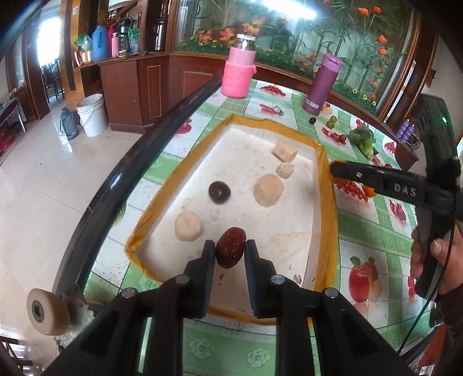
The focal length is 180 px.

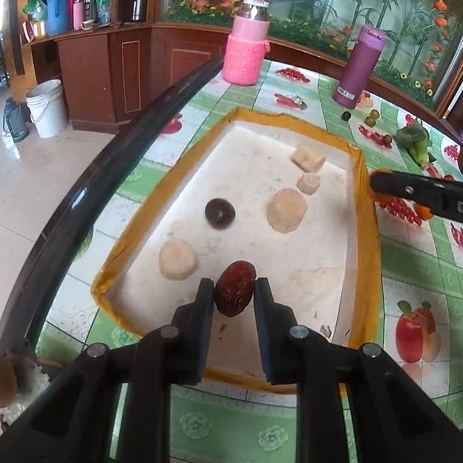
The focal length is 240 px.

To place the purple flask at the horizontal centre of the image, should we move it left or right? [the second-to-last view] Left
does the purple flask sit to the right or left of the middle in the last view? Right
